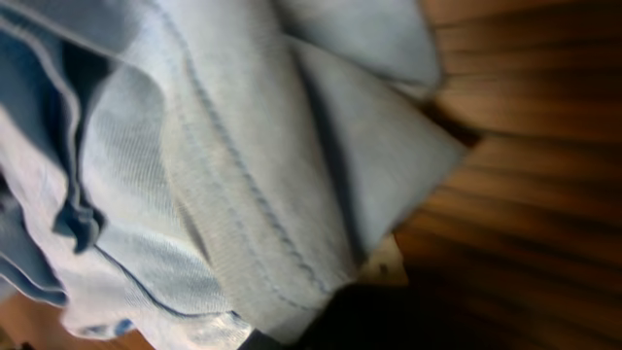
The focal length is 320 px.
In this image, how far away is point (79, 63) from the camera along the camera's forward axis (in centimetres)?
10.2

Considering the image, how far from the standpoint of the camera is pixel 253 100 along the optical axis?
7.2cm

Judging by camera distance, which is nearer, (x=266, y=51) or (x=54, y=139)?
(x=266, y=51)

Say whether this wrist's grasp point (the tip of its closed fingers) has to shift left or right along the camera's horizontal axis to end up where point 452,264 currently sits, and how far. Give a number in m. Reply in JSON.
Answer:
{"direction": "right", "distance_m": 0.034}

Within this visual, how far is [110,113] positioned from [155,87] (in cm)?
2.2

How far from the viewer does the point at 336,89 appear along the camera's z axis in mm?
70

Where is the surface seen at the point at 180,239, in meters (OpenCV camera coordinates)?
(-0.043, 0.022, 0.107)

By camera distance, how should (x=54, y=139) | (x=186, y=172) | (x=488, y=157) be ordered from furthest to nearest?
(x=54, y=139)
(x=186, y=172)
(x=488, y=157)

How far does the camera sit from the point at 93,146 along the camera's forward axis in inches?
4.17

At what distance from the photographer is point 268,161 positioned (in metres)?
0.07

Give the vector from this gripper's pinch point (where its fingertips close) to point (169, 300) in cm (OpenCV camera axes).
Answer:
(-5.4, 1.5, 2.8)

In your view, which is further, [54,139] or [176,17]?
[54,139]

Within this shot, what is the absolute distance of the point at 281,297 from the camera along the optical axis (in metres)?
0.08

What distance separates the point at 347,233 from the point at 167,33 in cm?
6.8

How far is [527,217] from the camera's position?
0.203 ft

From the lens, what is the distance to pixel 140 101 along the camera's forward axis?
0.10m

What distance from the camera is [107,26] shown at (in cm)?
9.0

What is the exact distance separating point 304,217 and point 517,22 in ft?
0.18

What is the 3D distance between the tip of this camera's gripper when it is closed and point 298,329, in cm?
3.1

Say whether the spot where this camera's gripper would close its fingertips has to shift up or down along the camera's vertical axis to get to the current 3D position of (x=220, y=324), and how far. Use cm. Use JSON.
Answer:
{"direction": "down", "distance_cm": 2.0}

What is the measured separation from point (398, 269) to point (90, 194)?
11.4cm

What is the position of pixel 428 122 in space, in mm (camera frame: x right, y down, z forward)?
(25, -11, 66)

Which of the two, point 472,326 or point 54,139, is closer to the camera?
point 472,326

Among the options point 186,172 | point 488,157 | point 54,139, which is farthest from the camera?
point 54,139

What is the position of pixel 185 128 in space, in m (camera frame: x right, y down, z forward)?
(-0.032, -0.012, 0.081)

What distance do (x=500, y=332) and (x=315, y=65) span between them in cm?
7.4
